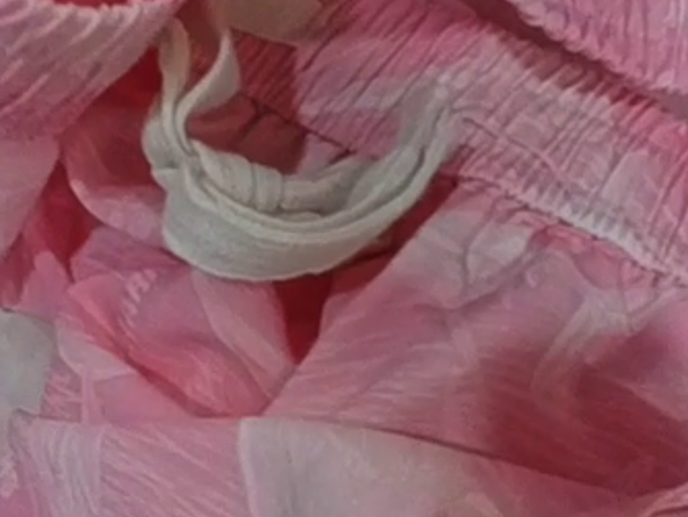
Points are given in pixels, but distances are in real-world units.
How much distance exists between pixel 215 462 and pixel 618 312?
7.4 cm

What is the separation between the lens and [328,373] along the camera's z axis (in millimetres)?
117

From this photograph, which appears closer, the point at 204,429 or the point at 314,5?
the point at 204,429

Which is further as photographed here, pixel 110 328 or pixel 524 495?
pixel 110 328

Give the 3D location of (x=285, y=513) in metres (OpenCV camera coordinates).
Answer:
(-0.009, 0.038, 0.099)

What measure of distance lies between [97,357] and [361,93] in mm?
75

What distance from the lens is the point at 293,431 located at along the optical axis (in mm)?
103

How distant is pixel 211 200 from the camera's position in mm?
111

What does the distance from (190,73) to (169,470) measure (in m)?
0.066

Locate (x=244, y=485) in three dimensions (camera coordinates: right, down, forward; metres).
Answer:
(-0.016, 0.035, 0.104)

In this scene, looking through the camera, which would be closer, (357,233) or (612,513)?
(612,513)

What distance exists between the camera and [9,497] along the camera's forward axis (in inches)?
5.03

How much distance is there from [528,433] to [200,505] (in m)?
0.054

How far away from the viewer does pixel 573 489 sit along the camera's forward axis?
0.095 metres

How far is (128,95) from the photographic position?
5.07 inches

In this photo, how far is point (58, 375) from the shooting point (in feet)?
0.426

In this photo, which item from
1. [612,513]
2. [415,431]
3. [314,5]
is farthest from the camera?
[314,5]

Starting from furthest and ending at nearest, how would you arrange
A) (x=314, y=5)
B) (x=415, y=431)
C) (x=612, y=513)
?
(x=314, y=5)
(x=415, y=431)
(x=612, y=513)

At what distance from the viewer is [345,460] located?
3.83 inches

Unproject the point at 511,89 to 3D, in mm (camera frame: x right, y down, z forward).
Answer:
(33, -33, 133)

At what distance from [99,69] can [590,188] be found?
90 mm

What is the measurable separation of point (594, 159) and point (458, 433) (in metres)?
0.059

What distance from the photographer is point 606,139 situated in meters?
0.129
